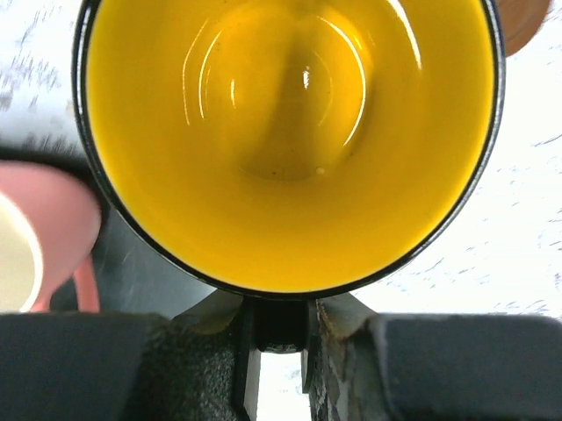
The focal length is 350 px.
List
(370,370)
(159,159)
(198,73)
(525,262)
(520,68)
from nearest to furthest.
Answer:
(370,370) → (159,159) → (198,73) → (520,68) → (525,262)

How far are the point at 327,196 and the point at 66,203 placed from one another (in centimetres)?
15.2

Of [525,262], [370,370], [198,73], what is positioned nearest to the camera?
[370,370]

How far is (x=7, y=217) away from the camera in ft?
0.63

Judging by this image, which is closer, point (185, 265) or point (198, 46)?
point (185, 265)

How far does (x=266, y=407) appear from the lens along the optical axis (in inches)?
12.04

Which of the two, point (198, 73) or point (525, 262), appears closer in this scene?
point (198, 73)

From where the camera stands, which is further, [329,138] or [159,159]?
[329,138]

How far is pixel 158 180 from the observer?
0.09 m

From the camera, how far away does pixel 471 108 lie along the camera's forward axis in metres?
0.08

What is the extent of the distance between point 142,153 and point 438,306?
11.53 inches

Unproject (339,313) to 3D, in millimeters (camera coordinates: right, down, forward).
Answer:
(13, 23, 79)

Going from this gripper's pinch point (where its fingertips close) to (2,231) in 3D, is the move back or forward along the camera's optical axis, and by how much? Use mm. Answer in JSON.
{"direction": "forward", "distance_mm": 47}

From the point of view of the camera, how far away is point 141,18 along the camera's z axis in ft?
0.26

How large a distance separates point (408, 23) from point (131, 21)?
71 millimetres

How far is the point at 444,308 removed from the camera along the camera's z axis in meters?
0.30

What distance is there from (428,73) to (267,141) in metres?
0.07

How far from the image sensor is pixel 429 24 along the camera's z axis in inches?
3.40

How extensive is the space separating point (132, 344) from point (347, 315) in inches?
2.16

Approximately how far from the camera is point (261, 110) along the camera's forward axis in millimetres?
138

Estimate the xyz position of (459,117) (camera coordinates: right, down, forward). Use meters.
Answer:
(0.042, -0.023, 0.082)

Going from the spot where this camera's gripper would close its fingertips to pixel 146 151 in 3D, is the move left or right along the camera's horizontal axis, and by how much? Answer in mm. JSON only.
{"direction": "left", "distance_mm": 36}

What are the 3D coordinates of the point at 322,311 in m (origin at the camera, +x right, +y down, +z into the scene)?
(0.009, 0.023, 0.082)

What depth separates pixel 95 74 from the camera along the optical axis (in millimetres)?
72

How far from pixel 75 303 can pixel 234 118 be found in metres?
0.22

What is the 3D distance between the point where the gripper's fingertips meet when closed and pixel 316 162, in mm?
43

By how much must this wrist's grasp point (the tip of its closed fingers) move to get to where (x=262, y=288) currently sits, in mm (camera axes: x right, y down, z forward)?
(-4, -1, -69)
